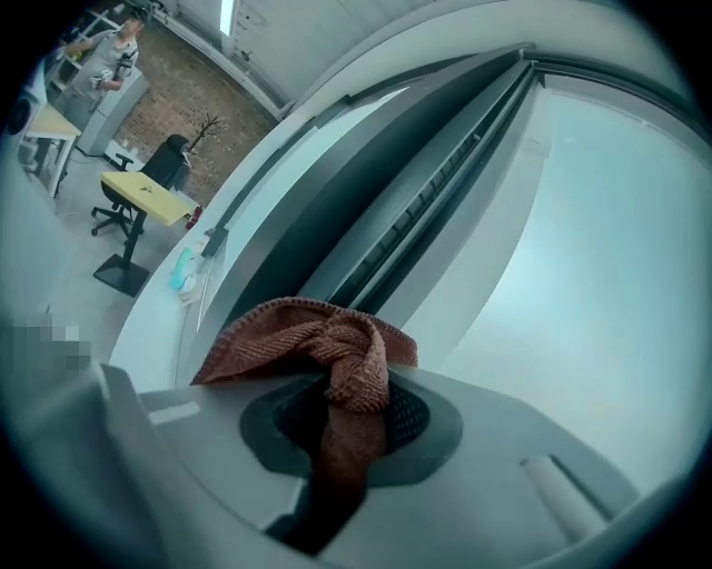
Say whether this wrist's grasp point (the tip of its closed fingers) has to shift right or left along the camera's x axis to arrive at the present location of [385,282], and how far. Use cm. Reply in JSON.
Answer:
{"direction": "right", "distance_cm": 2.7}

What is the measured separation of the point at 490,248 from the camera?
13.1 centimetres

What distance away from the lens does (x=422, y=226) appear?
11.0cm

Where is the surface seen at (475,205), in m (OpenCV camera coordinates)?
(0.109, -0.067, 0.128)

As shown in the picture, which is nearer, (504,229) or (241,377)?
(241,377)

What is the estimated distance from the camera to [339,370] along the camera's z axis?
0.250 feet

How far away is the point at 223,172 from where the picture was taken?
90.63 inches

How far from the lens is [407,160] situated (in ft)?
0.372

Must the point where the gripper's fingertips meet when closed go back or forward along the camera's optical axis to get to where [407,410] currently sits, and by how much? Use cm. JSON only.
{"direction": "back", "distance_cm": 4.2}

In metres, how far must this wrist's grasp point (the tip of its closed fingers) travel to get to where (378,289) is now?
0.051

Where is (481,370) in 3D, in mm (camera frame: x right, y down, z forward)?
(94, 70, 100)

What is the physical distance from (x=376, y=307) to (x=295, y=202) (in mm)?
97

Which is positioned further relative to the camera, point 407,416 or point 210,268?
point 210,268

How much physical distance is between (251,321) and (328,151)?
0.161 meters

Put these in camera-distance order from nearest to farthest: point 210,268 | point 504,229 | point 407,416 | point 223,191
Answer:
point 407,416 < point 504,229 < point 210,268 < point 223,191

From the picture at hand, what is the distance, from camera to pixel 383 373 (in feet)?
0.242

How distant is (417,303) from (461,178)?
11.3 cm

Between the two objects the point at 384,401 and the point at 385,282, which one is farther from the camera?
the point at 385,282

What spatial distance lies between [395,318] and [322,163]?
5.79 inches

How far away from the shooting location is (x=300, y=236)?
106 millimetres

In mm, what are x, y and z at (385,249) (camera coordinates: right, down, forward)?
(19, -19, 106)

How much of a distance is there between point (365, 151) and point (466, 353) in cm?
16.9

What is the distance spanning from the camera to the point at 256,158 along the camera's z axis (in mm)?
1866

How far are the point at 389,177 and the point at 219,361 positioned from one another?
0.163m

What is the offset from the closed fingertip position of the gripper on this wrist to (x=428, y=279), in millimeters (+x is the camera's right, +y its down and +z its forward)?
(69, -52, 30)

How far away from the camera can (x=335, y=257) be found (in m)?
0.108

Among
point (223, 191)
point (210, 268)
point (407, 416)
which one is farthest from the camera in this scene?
point (223, 191)
